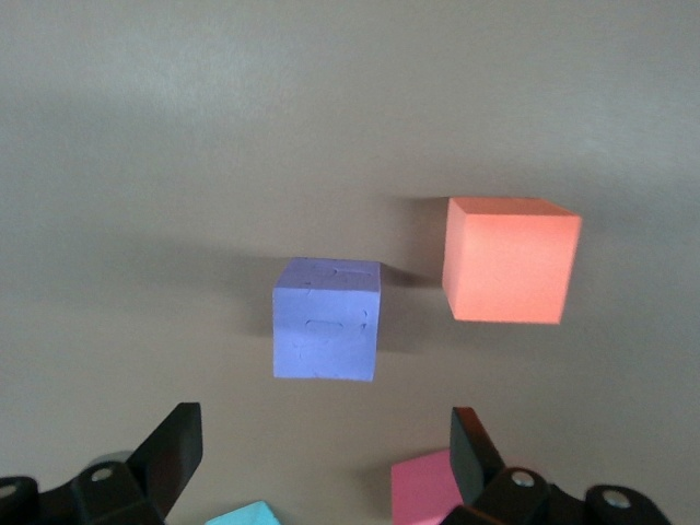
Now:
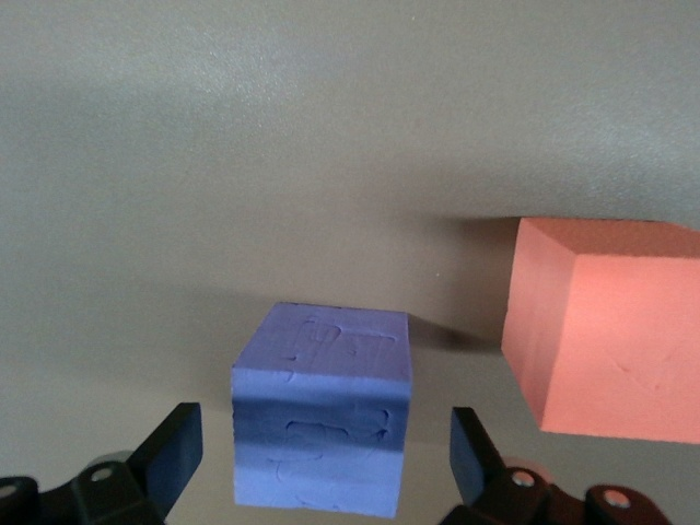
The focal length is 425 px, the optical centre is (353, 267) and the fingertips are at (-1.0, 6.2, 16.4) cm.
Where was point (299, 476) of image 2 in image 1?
[313, 355]
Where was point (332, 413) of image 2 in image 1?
[333, 314]
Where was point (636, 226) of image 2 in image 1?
[518, 201]
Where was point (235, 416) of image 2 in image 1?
[275, 318]
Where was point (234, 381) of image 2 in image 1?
[275, 295]
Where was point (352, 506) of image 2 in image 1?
[346, 374]
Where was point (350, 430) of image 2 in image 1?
[344, 324]
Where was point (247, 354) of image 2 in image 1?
[281, 281]
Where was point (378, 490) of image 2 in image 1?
[362, 362]
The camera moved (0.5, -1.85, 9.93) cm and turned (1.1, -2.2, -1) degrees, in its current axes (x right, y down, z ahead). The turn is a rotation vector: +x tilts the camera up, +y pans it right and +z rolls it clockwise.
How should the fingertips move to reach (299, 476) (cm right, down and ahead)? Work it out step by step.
In image 1: (313, 355)
Lens distortion: small
Without the rotation = (313, 355) rotated by (-1.1, 2.2, 1) degrees = (328, 363)
Disparity in y = 363 - 476 = -113 px
Pixels from centre = 363 - 267 = 96 px
Depth = (focal length × move down - pixels from centre × move ahead) / disparity = (425 × (-1.85) - 96 × 9.93) / (-113) = (-786.25 - 953.28) / (-113) = -1739.53 / (-113) = 15.4 cm
Right of the camera = (x - centre x) × depth / focal length = (299 - 353) × 15.4 / 425 = -2.0 cm
Down from the camera = (y - centre y) × depth / focal length = (476 - 267) × 15.4 / 425 = 7.6 cm
Offset = (right, down, depth) - fingertips = (-2.0, 7.6, 15.4) - (-1.0, 6.2, 16.4) = (-1.0, 1.4, -1.0) cm
Between the fingers? maybe
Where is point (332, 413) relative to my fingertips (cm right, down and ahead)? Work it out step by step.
In image 1: (333, 314)
Lens distortion: small
Without the rotation = (333, 314) rotated by (-1.1, 2.2, 1) degrees = (348, 322)
Disparity in y = 322 - 413 = -91 px
Pixels from centre = 322 - 267 = 55 px
Depth = (focal length × move down - pixels from centre × move ahead) / disparity = (425 × (-1.85) - 55 × 9.93) / (-91) = (-786.25 - 546.15) / (-91) = -1332.4 / (-91) = 14.6 cm
Right of the camera = (x - centre x) × depth / focal length = (332 - 353) × 14.6 / 425 = -0.7 cm
Down from the camera = (y - centre y) × depth / focal length = (413 - 267) × 14.6 / 425 = 5.0 cm
Offset = (right, down, depth) - fingertips = (-0.7, 5.0, 14.6) - (-1.0, 6.2, 16.4) = (0.3, -1.2, -1.8) cm
Between the fingers? maybe
